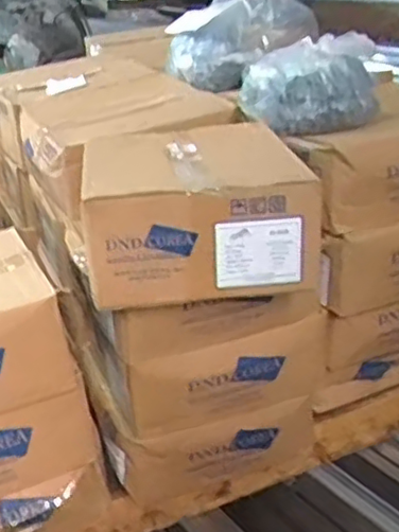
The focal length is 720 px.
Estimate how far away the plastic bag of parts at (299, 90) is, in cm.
117.0
